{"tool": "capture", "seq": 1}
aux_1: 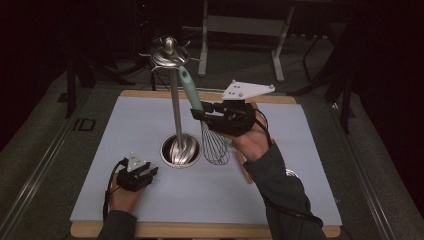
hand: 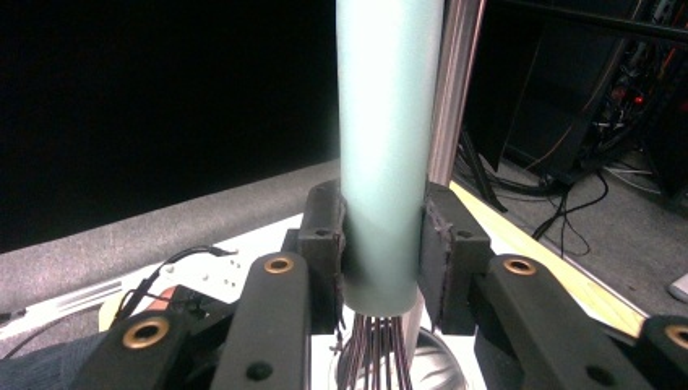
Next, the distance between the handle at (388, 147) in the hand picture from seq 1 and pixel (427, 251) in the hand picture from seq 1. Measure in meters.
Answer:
My estimate is 0.03 m.
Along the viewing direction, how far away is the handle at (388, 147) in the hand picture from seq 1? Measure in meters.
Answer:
Maybe 0.08 m.
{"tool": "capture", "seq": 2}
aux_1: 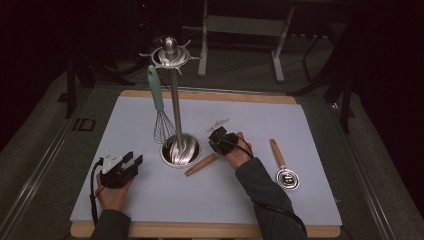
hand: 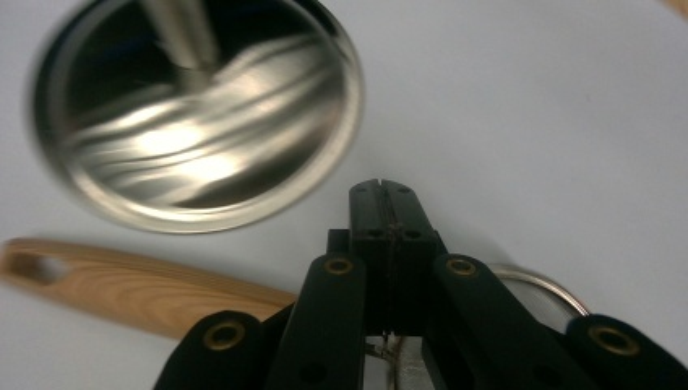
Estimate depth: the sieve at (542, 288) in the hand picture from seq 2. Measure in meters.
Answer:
The camera is 0.15 m from the sieve at (542, 288) in the hand picture from seq 2.
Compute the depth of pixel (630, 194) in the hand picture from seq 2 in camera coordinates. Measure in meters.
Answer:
Depth: 0.17 m.
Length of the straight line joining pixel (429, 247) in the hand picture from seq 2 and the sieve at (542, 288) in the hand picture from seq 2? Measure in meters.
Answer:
Approximately 0.10 m.
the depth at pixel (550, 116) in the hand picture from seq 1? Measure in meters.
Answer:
Depth: 1.44 m.
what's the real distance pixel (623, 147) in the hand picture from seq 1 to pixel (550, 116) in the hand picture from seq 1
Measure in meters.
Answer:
The distance is about 0.59 m.
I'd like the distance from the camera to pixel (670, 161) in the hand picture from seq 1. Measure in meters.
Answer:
Around 1.44 m.
